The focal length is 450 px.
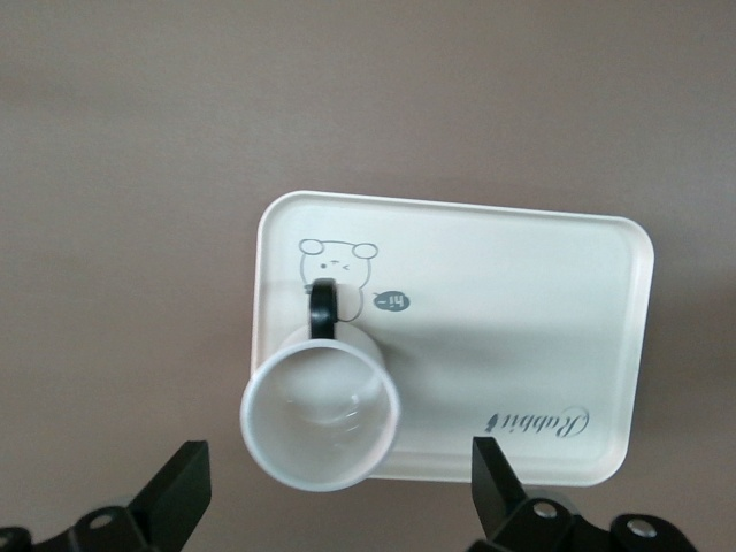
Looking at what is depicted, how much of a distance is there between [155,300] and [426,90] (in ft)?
0.860

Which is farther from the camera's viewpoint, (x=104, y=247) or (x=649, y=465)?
(x=649, y=465)

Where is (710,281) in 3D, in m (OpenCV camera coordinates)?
(0.281, 0.000, 0.367)

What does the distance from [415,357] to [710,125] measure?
29.9 cm

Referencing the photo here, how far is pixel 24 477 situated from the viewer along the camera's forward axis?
0.348 metres

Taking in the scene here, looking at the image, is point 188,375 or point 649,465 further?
point 649,465

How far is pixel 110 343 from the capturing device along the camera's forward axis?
34.2cm

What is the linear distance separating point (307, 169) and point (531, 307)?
0.209m

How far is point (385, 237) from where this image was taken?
347 mm

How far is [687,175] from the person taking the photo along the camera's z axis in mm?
357

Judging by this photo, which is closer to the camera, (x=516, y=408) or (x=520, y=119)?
(x=520, y=119)

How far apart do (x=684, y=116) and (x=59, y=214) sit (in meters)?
0.490

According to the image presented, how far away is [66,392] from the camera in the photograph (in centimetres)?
34.4

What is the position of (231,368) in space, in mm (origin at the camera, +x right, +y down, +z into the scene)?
(-110, 69, 350)

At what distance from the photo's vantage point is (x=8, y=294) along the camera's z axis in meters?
0.334

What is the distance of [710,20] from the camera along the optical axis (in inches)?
13.59

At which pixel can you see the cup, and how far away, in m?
(321, 416), 0.354 m

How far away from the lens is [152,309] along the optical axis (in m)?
0.342
